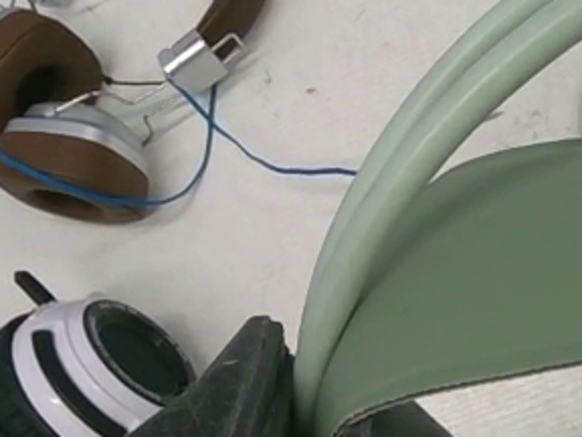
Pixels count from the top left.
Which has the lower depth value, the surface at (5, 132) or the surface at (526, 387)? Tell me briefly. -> The surface at (526, 387) is closer to the camera.
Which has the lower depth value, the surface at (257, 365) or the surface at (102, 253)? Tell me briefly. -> The surface at (257, 365) is closer to the camera.
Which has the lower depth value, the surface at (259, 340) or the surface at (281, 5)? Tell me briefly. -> The surface at (259, 340) is closer to the camera.
